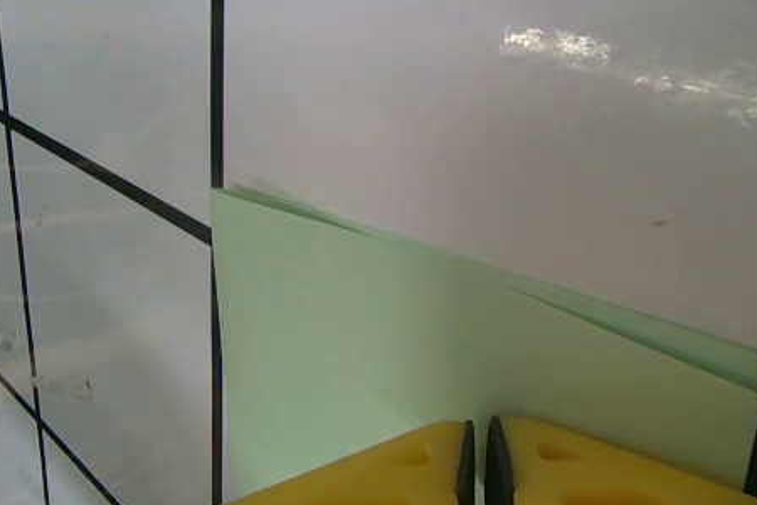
In the plane normal to the approach direction, the tool must move to align with the folded layers near x=424, y=337 by 0.9 centimeters left and 1.2 centimeters up.
The forward offset of the folded layers near x=424, y=337 from the gripper's fingertips along the gripper's pointing direction is 1.1 centimeters.
